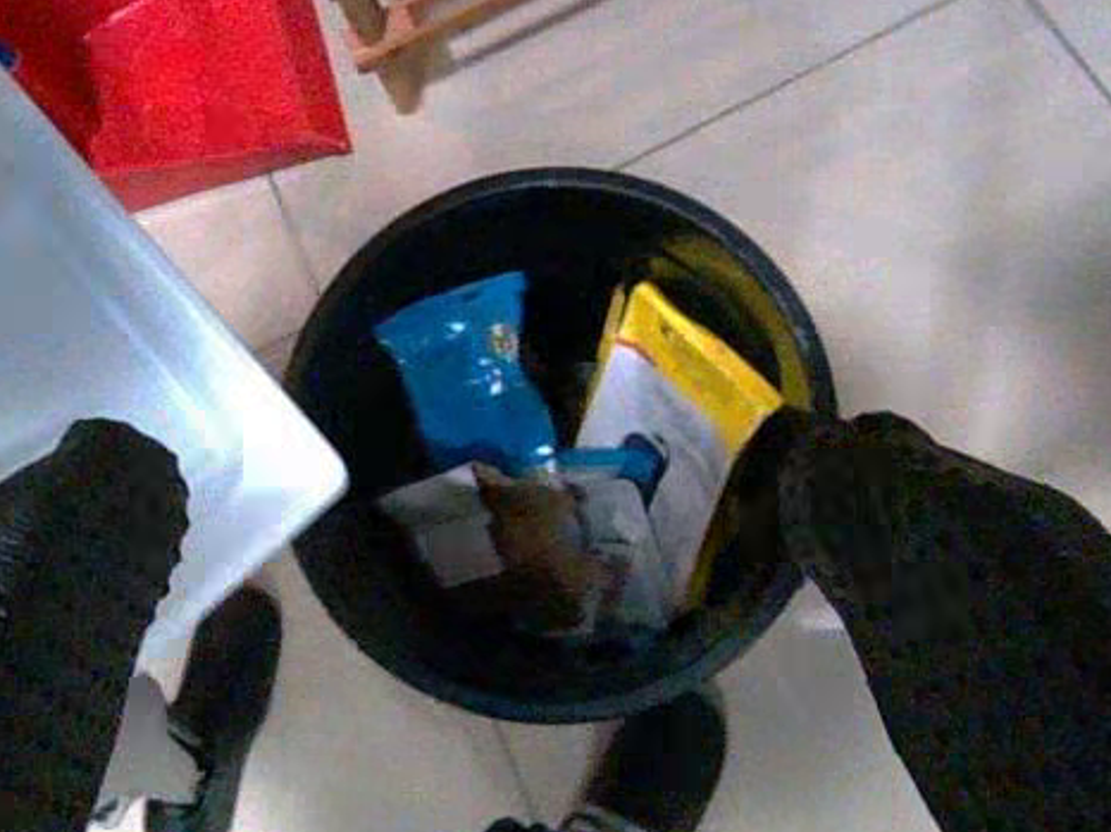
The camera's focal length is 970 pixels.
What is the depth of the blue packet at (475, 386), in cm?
54.9
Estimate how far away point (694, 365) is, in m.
0.503
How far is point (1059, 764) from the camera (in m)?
0.065
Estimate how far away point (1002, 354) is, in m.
0.604
